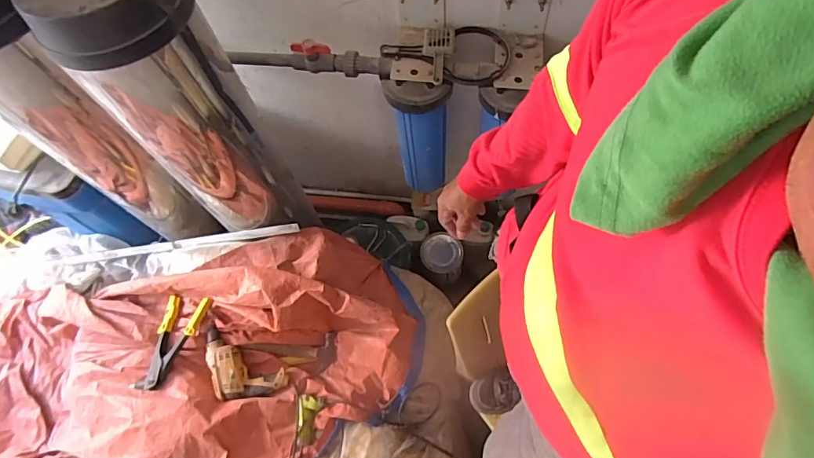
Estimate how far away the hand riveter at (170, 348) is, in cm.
127.9
